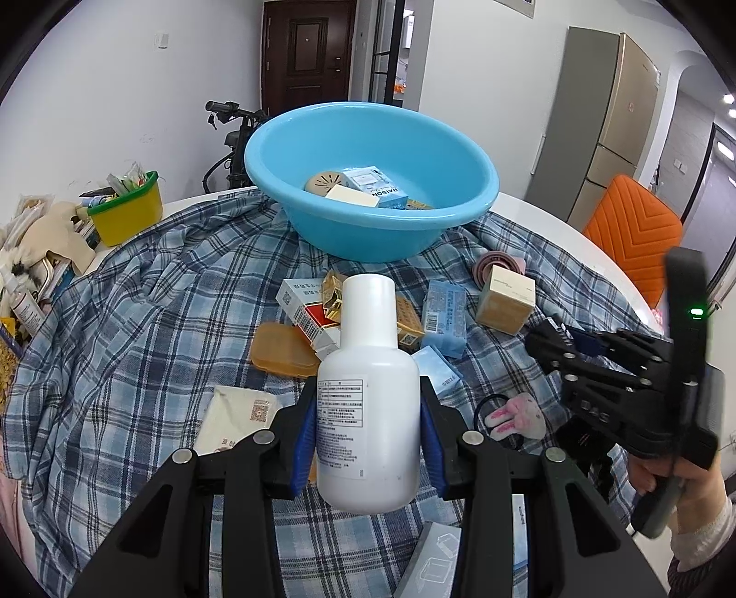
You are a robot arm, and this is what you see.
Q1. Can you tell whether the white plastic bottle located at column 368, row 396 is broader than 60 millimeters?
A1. No.

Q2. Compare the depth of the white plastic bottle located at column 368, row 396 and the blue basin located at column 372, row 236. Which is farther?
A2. The blue basin.

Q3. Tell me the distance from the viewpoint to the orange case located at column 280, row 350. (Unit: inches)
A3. 9.1 inches.

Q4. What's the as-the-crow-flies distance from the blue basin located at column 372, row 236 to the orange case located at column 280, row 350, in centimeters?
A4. 14.4 centimeters.

